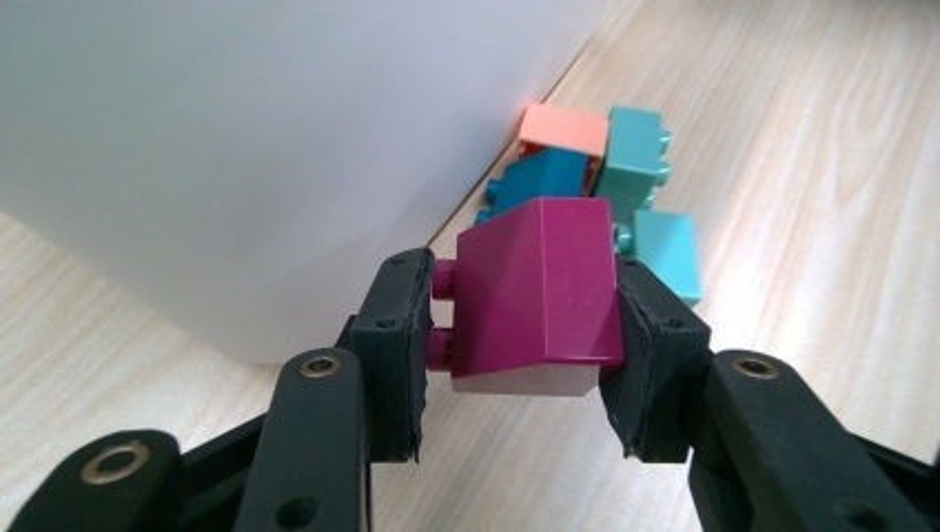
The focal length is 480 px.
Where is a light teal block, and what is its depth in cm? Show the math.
Position in the image: (635, 171)
Edge pixels: (603, 160), (668, 174)
Size in the image = sqrt((668 - 603)^2 + (174 - 160)^2) = 66 px
True size ≈ 2.3 cm
Depth = focal length * true size / size in the image = 480 * 2.3 / 66 = 16.7 cm
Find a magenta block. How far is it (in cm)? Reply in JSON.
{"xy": [537, 311], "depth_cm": 8.8}
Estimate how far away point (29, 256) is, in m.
0.184
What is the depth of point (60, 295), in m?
0.176
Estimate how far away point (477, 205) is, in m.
0.199
